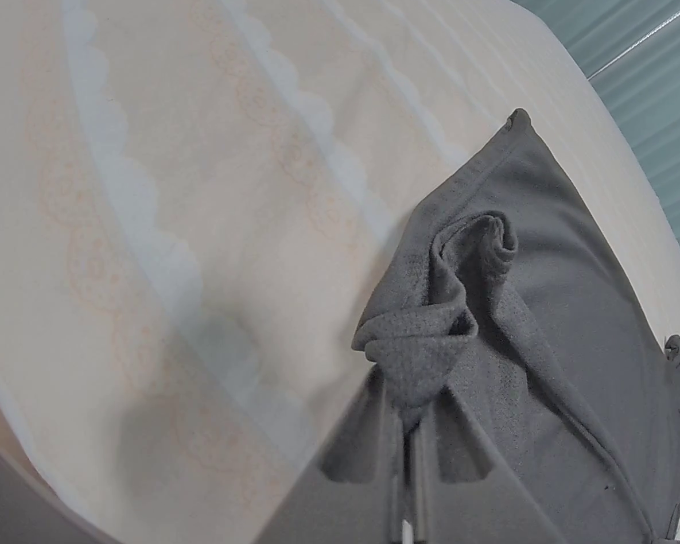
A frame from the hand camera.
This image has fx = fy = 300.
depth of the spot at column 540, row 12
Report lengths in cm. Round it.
about 88 centimeters

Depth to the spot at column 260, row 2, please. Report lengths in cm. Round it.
about 13 centimeters

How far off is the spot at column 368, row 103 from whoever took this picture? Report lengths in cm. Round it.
about 14 centimeters

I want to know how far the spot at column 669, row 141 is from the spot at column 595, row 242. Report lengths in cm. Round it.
about 148 centimeters

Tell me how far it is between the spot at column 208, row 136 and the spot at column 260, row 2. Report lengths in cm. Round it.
about 10 centimeters

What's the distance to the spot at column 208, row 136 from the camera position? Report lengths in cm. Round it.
about 10 centimeters

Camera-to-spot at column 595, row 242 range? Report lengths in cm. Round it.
about 21 centimeters

